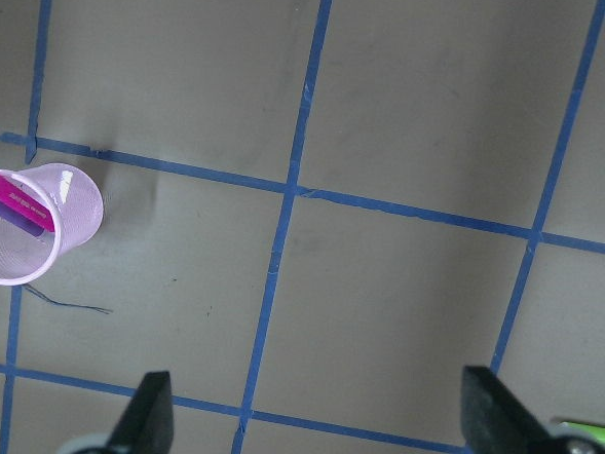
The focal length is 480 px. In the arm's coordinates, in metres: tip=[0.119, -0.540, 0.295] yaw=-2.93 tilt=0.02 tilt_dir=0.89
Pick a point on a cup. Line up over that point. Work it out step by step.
Cup: pixel (76, 207)
Going straight down, the gripper lands at: (296, 229)
Error right in the picture ≈ -0.185 m
Error up in the picture ≈ 0.031 m
Picture right, in the arm's axes = (cos(yaw), sin(yaw)) = (cos(-2.93), sin(-2.93)) = (-0.978, -0.210)
Picture up, in the arm's axes = (-sin(yaw), cos(yaw)) = (0.210, -0.978)
Move = error right × picture right + error up × picture up = -0.185 × (-0.978, -0.210) + 0.031 × (0.210, -0.978) = (0.187, 0.009) m
Goal = tip + move = (0.119, -0.540) + (0.187, 0.009) = (0.306, -0.531) m
Length of the move = √(0.187² + 0.009²) = 0.187 m
Already lined up (within 0.02 m)? 0.187 ≥ 0.02, so no
